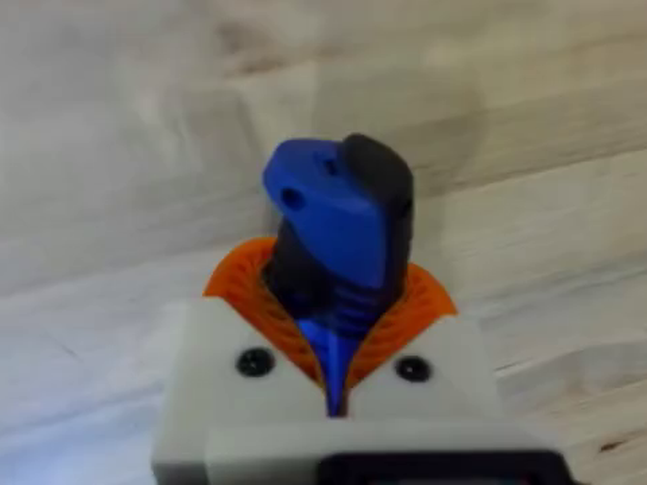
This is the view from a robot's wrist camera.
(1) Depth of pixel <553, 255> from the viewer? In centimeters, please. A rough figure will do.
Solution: 34 centimeters
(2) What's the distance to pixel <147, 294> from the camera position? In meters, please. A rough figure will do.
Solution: 0.31 meters
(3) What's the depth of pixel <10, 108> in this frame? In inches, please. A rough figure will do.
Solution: 11 inches
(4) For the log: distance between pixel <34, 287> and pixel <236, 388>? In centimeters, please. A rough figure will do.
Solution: 24 centimeters
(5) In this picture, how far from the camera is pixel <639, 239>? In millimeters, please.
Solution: 350 millimeters
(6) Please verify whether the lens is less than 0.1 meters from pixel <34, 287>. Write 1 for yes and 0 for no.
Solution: 0
